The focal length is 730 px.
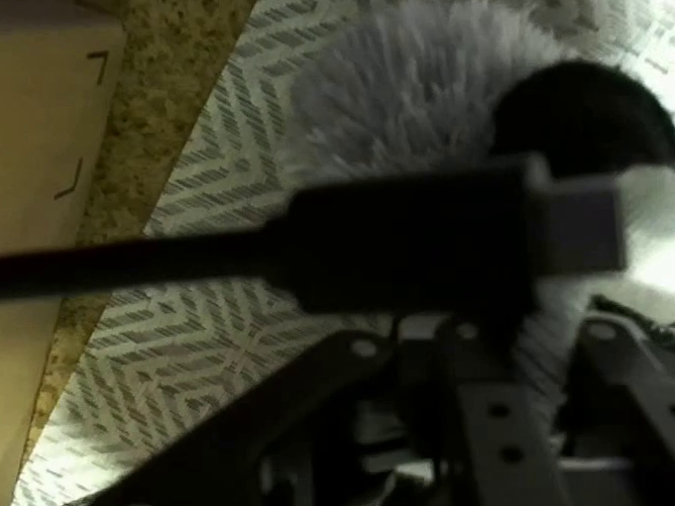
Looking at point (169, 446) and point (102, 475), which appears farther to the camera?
point (102, 475)

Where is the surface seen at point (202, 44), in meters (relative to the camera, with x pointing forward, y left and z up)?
(0.250, 0.046, 0.072)

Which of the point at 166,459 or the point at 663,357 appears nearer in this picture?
the point at 166,459

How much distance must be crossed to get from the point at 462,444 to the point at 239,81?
186 mm

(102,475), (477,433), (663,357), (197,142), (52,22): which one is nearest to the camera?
(477,433)

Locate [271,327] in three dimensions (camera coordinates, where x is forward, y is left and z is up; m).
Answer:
(0.282, 0.025, -0.028)

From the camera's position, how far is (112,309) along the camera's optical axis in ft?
0.953

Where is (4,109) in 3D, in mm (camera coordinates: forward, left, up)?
(195, 88, 38)

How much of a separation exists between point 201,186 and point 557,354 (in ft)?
0.552

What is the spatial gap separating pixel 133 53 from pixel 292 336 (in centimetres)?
11.8

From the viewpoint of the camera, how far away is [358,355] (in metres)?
0.120

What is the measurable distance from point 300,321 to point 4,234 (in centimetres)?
10.8

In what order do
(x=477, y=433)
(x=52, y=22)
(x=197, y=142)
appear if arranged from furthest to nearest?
(x=197, y=142)
(x=52, y=22)
(x=477, y=433)

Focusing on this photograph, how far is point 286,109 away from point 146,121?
5.2cm

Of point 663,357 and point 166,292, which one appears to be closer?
point 663,357

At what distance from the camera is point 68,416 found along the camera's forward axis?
0.311 metres

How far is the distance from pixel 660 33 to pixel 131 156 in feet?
0.609

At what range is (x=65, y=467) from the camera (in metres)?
0.321

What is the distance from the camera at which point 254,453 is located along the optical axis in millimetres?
98

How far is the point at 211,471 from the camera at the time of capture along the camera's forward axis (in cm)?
9.5

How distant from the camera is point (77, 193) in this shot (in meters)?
0.259

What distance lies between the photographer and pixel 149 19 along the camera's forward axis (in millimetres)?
249

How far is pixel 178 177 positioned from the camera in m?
0.266
